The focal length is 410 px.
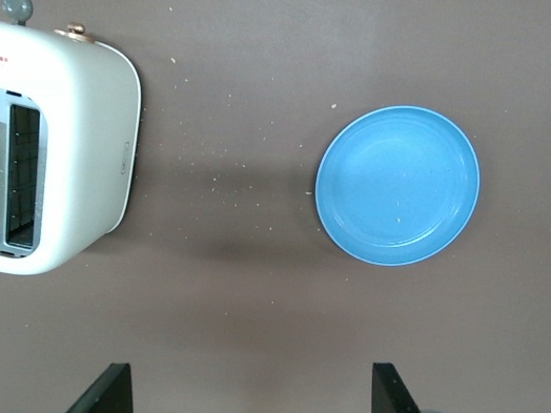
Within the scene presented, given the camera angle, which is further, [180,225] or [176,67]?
[180,225]

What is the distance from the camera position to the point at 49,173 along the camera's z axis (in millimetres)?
352

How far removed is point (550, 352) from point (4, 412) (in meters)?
0.83

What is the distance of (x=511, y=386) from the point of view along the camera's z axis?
1.941ft

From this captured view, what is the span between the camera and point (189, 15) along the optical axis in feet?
1.54

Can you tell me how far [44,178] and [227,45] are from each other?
249mm

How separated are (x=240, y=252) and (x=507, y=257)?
0.36m

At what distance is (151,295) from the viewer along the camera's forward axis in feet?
1.85

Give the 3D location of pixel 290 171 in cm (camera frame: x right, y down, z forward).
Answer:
(1.9, -4.3, 51.4)

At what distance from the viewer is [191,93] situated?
0.49 m

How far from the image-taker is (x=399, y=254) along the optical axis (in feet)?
1.72

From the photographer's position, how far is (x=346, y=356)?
58.3 centimetres

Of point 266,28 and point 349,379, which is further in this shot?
point 349,379

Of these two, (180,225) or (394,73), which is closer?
(394,73)

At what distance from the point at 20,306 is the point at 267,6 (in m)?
0.52

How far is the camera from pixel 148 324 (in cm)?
57.6

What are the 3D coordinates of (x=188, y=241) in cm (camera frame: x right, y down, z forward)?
(-11.5, 4.6, 54.1)

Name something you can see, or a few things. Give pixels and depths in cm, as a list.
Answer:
- white toaster [76,119]: 34.9 cm
- blue plate [396,184]: 50.9 cm
